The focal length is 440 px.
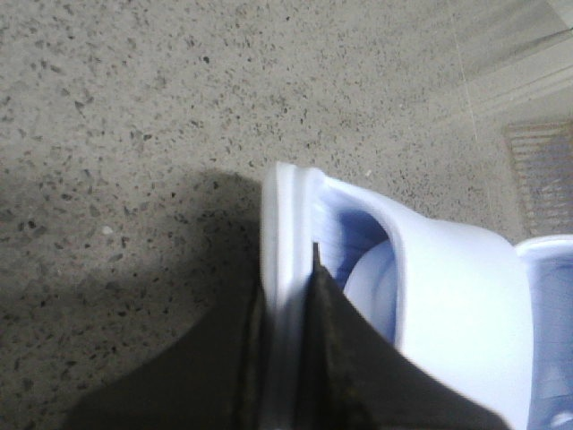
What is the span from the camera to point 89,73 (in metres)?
0.143

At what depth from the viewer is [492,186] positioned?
36.1 cm

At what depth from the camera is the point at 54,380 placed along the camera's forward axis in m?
0.116

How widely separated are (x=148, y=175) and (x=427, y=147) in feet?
0.678

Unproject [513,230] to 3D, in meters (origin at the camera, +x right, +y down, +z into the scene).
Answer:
(0.187, 0.029, 0.366)

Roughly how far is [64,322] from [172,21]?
0.116 metres

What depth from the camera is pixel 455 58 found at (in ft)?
1.226

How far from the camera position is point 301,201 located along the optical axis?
12.5cm

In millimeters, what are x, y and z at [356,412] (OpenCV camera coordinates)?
(9, 29, 59)

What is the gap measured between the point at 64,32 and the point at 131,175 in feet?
0.163

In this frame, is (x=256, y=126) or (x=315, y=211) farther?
(x=256, y=126)

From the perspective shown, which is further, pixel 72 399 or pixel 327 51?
pixel 327 51

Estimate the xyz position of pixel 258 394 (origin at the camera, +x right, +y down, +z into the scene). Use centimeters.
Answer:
(-0.6, 4.3, 9.4)

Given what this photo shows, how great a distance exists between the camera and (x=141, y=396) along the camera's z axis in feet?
0.192

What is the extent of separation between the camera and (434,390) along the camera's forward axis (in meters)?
0.067

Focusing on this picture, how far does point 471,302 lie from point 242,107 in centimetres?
11.7

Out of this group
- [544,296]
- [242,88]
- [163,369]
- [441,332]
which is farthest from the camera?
[544,296]

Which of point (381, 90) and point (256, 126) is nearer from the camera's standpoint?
point (256, 126)

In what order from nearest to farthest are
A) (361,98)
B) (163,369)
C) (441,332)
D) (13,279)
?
(163,369) → (13,279) → (441,332) → (361,98)

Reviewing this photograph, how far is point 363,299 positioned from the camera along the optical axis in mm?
163

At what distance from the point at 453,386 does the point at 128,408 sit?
0.403 ft

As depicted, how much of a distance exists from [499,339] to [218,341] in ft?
0.402

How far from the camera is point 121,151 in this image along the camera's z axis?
0.473 ft
